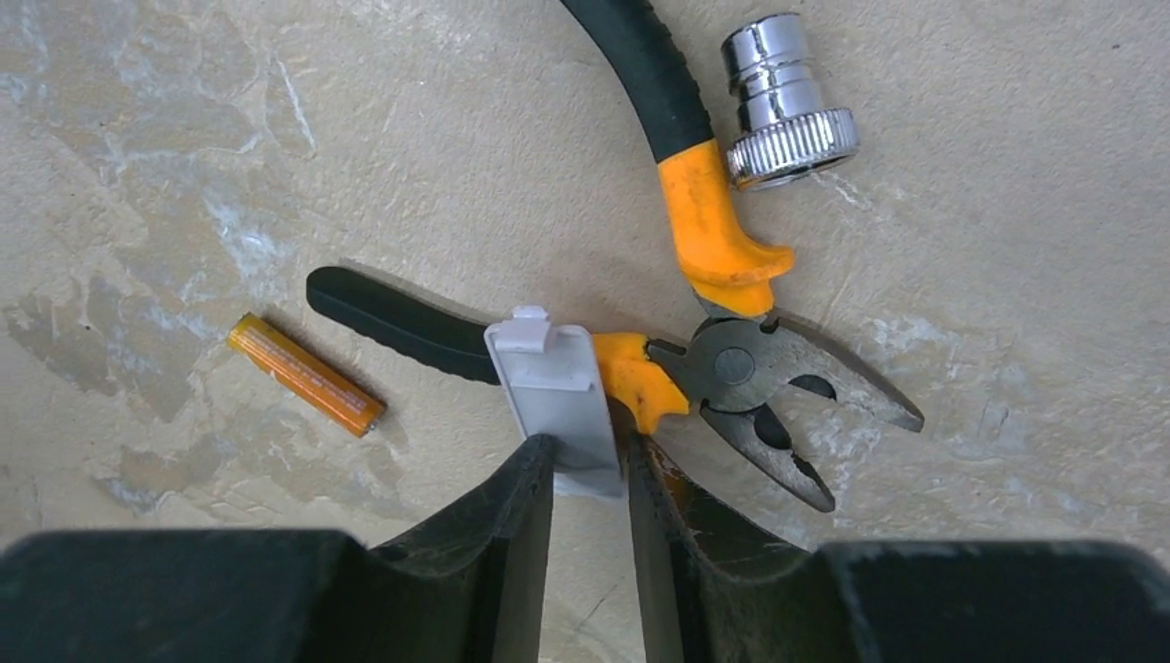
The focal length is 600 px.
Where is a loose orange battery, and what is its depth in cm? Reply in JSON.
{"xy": [308, 375], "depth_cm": 15.3}
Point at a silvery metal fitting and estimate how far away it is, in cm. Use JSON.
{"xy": [788, 97], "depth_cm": 10.6}
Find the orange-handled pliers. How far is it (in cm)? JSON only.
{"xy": [747, 365], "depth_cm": 12.8}
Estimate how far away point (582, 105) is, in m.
0.13
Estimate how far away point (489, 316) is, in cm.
14.8
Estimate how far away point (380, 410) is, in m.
0.16
